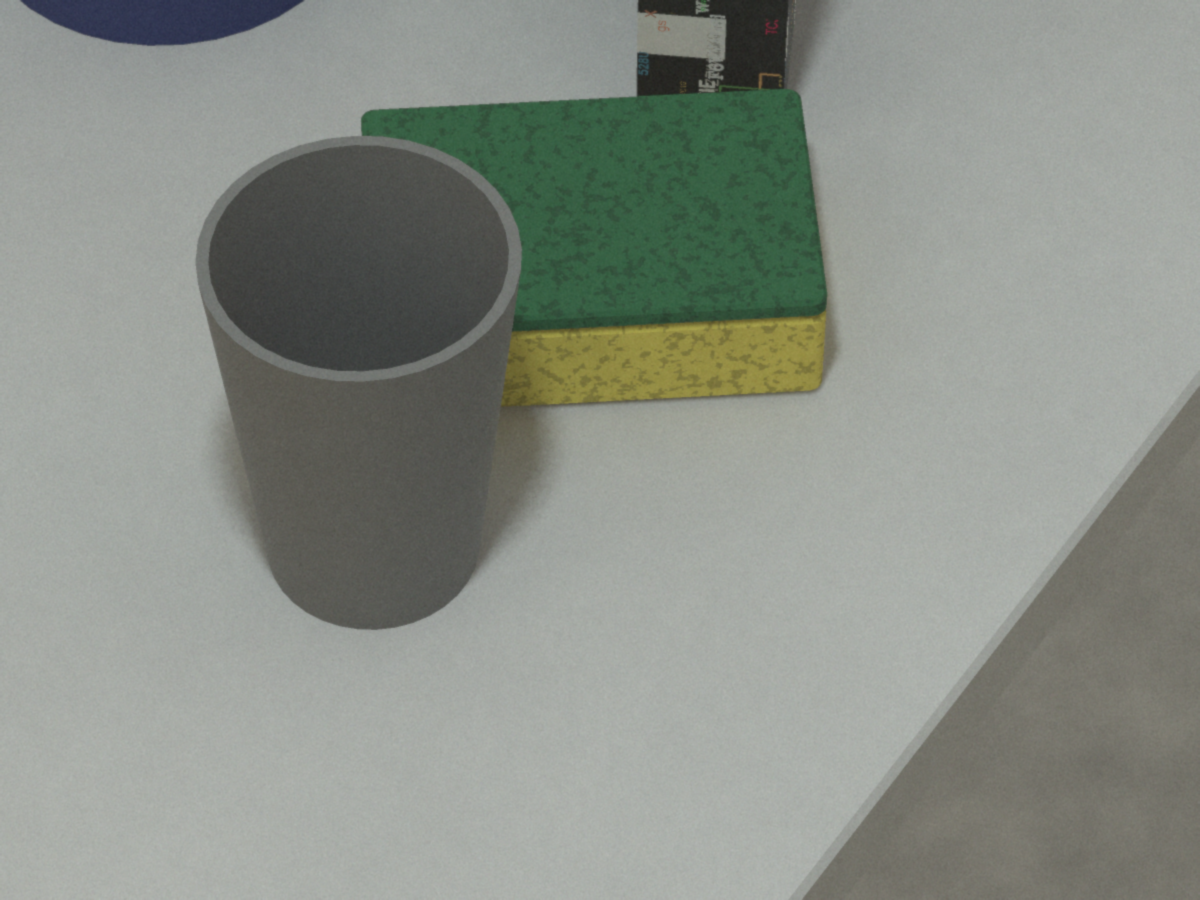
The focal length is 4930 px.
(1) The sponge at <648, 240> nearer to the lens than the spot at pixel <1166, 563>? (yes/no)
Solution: Yes
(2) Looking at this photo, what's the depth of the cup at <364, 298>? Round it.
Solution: 1.2 metres
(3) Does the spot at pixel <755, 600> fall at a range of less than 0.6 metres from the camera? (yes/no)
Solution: No
